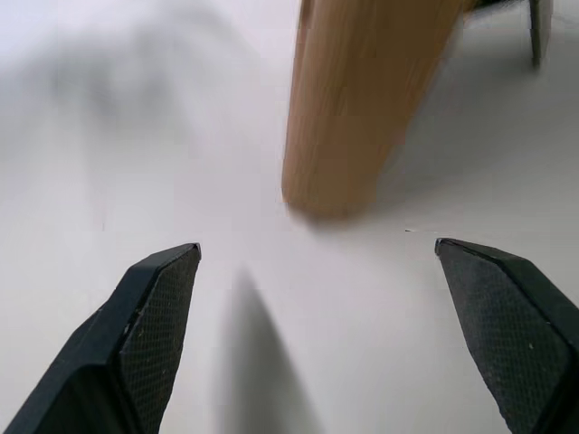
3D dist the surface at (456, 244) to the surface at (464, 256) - 6 millimeters
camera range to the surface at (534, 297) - 66 millimeters
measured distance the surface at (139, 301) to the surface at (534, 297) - 73 millimeters
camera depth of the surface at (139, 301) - 66 millimeters
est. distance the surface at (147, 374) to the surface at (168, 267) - 22 millimeters
